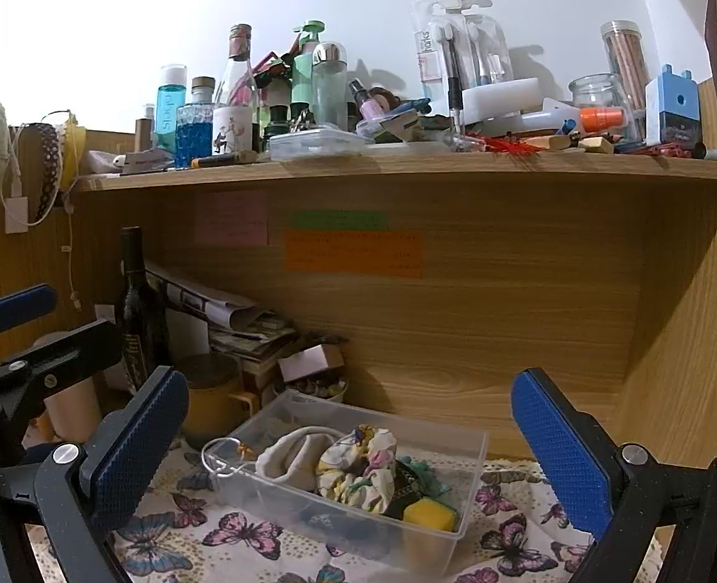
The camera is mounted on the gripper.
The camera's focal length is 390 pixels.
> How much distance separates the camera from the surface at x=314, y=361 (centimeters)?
51.8
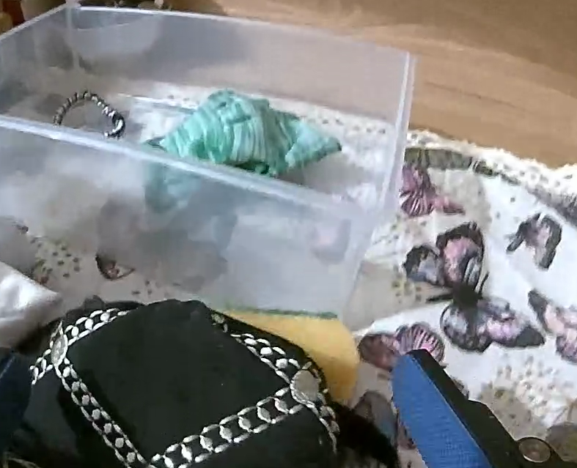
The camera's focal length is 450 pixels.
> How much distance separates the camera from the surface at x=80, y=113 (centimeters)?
29.8
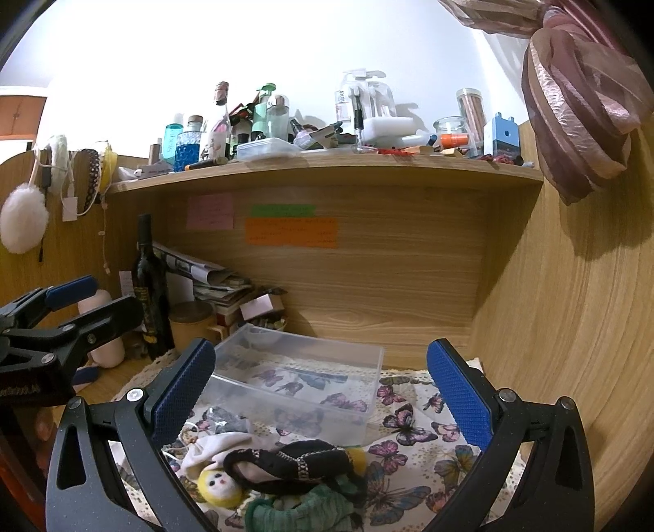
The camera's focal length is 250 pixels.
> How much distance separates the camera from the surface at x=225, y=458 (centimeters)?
18.5
